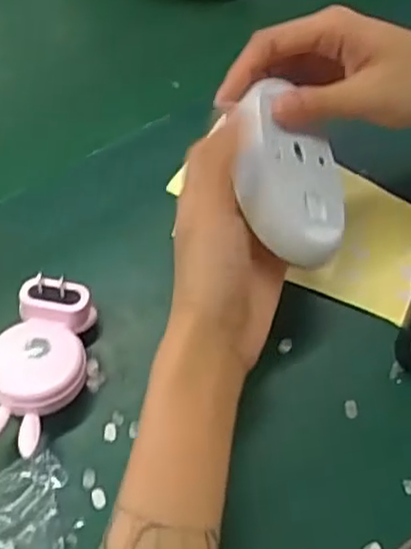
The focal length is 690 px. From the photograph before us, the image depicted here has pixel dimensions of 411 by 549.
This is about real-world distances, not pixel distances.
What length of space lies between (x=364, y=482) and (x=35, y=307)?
20.0 cm

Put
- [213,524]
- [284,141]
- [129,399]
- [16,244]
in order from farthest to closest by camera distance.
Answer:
[16,244] → [129,399] → [284,141] → [213,524]

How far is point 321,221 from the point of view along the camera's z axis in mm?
350

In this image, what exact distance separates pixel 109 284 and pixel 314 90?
0.165 m

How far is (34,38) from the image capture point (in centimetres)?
82.3

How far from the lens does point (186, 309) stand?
12.42 inches

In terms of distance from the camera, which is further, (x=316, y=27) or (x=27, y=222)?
(x=27, y=222)

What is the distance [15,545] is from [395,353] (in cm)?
22.6

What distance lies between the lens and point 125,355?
1.309 ft

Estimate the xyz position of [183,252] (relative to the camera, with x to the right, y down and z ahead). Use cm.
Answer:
(-1.0, -1.0, 32.5)

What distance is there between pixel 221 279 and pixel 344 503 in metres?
0.144

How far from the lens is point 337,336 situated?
406mm

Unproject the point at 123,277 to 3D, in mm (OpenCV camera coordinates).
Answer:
(-50, 1, 420)

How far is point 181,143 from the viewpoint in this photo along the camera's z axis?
450mm

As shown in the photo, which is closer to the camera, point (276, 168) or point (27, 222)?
point (276, 168)

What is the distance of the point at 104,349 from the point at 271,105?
0.167 metres

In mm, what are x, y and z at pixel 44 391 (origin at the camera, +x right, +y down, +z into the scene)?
(-83, 59, 359)

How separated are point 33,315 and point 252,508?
0.510 ft

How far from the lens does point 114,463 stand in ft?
1.238

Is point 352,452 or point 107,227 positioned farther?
point 107,227

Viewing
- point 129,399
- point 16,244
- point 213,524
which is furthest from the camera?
point 16,244

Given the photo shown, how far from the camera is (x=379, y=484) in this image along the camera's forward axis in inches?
14.70

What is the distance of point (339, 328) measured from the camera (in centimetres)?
40.7
